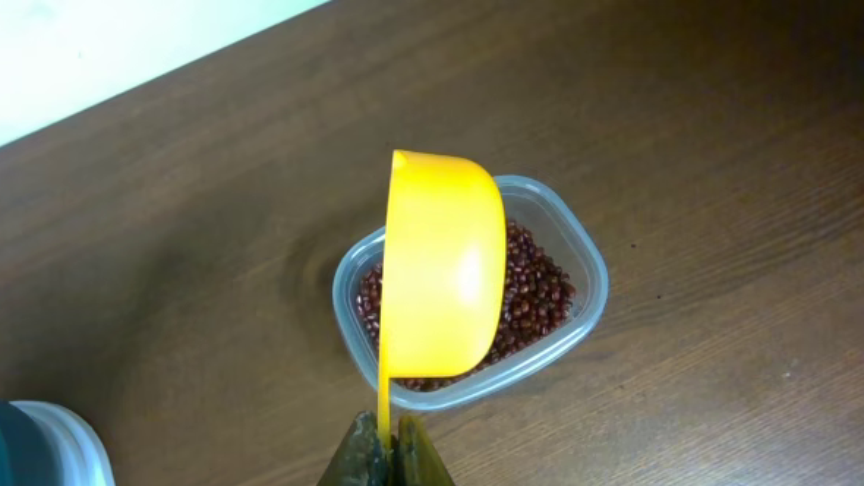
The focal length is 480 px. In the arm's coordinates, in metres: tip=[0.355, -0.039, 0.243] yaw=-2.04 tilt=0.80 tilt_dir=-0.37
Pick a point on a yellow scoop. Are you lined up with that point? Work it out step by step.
Yellow scoop: pixel (444, 240)
Spot straight below the gripper: (431, 443)
Error right in the image ≈ 0.011 m
Error up in the image ≈ 0.038 m
Image right, in the arm's axes = (cos(yaw), sin(yaw)) = (cos(-2.04), sin(-2.04)) = (-0.452, -0.892)
Image up, in the arm's axes = (-sin(yaw), cos(yaw)) = (0.892, -0.452)
Move = error right * image right + error up * image up = 0.011 * (-0.452, -0.892) + 0.038 * (0.892, -0.452) = (0.029, -0.027) m
Goal = tip + move = (0.355, -0.039) + (0.029, -0.027) = (0.384, -0.066) m
Distance to move = sqrt(0.029^2 + (-0.027)^2) = 0.040 m
Lined up (within 0.02 m)? 0.040 >= 0.02, so no
